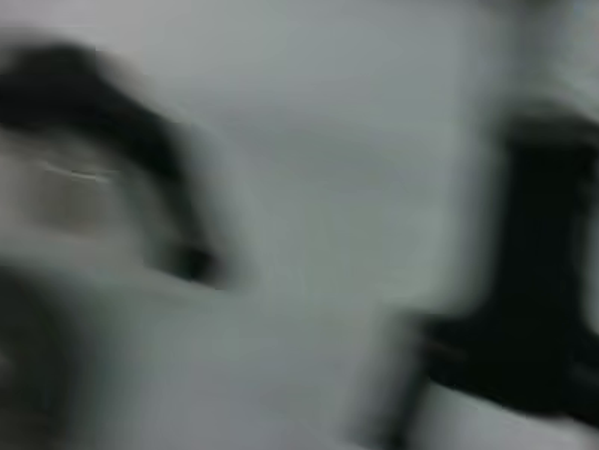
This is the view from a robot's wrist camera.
Point [6, 293] is at a depth of 0.30 meters.
Point [223, 121] is at a depth of 0.67 meters.
Point [375, 365] is at a depth of 0.50 meters.
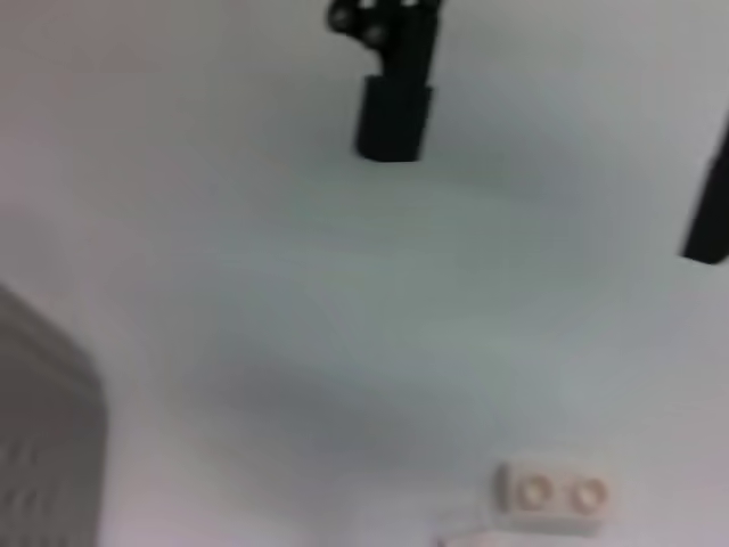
Point [633, 48] is at a depth of 0.27 meters.
Point [457, 231] is at a depth of 0.25 meters.
Point [47, 41] is at a depth of 0.27 meters.
